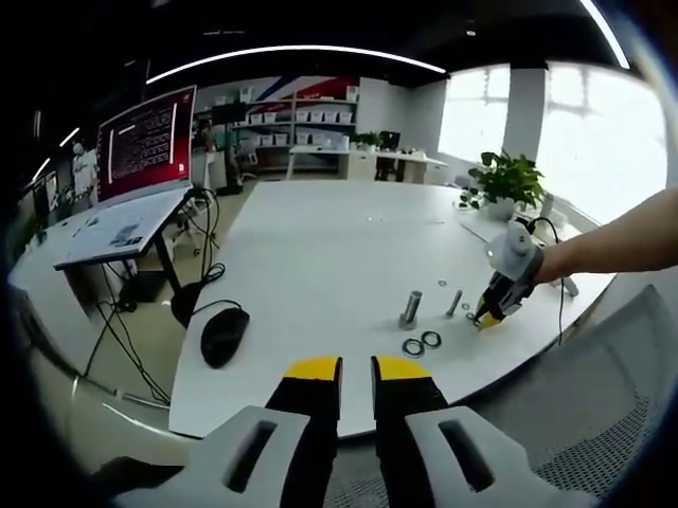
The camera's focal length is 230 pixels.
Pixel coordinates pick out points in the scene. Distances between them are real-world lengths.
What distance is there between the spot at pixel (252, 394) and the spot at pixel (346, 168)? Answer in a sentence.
A string stretched from the spot at pixel (252, 394) to the spot at pixel (346, 168) would measure 325 cm.
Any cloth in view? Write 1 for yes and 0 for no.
0
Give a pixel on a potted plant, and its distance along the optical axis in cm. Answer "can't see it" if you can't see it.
(509, 180), 82 cm
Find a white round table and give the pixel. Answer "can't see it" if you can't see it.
can't see it
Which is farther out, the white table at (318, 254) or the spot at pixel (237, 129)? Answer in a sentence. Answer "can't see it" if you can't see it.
Of the two, the white table at (318, 254) and the spot at pixel (237, 129), the farther is the spot at pixel (237, 129).
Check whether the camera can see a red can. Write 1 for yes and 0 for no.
0
